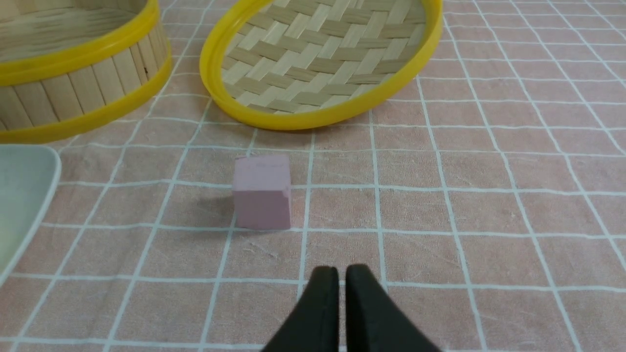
I'm about to grab the pink cube near column 261, row 182. How wide is it? Roughly is fine. Answer: My estimate is 34 millimetres.
